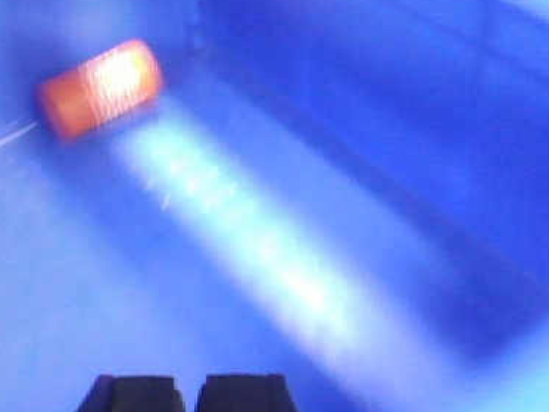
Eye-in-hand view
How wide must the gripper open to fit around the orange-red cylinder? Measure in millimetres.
Just about 48 millimeters.
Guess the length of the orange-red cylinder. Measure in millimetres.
close to 94 millimeters
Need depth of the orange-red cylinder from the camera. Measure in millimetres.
532 millimeters or so.
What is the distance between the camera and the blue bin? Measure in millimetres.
Its depth is about 491 millimeters.
